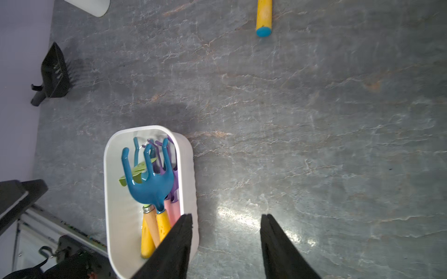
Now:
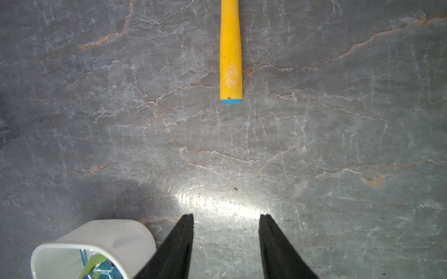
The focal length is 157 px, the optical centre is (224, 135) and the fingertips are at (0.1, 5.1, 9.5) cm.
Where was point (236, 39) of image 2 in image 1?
out of view
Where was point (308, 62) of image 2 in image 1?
[317, 6]
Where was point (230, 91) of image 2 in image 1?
[264, 22]
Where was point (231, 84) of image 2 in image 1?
[265, 17]
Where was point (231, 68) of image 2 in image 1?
[265, 7]
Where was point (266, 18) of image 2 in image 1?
out of view
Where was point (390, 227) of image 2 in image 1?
[390, 123]
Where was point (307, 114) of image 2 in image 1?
[318, 41]
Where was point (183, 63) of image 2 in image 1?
[231, 16]
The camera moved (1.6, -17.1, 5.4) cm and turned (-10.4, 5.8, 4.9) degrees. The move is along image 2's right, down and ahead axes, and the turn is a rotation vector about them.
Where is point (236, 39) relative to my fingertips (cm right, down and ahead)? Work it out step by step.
Same point in image 1: out of view, so can't triangulate
Depth by eye ~ 15.6 cm
Right of the camera ~ 1.2 cm
Down from the camera ~ -8.9 cm
Offset = (right, down, depth) - fingertips = (1.2, -8.9, 15.6) - (0.1, 5.1, 9.5) = (1.1, -14.0, 6.1) cm
Between the fingers? no
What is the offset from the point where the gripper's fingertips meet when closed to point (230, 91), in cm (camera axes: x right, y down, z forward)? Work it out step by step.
Same point in image 1: (264, 22)
Lens distortion: small, but non-square pixels can throw off triangulation
Depth by eye ~ 16.2 cm
Right of the camera ~ 0.6 cm
Down from the camera ~ -4.2 cm
Offset = (right, down, depth) - fingertips = (0.6, -4.2, 16.2) - (0.1, 5.1, 9.5) = (0.5, -9.3, 6.7) cm
Between the fingers? no
